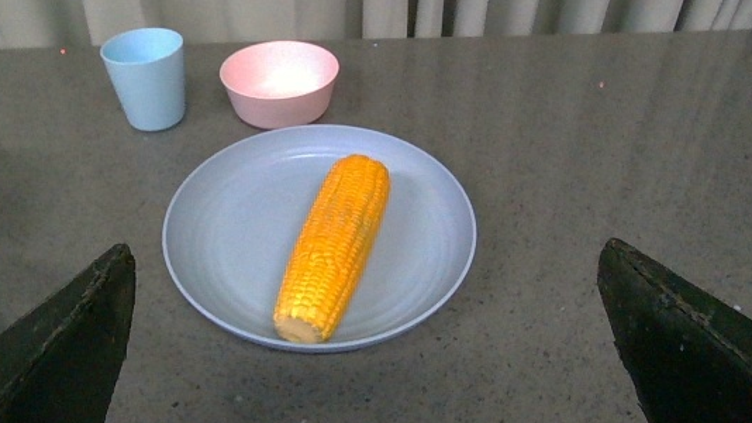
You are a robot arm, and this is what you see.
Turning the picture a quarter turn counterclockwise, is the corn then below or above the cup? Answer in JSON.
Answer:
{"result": "above"}
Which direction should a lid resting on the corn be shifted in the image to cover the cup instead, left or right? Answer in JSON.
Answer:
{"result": "left"}
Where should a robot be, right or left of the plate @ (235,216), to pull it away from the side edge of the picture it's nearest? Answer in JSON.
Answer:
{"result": "right"}
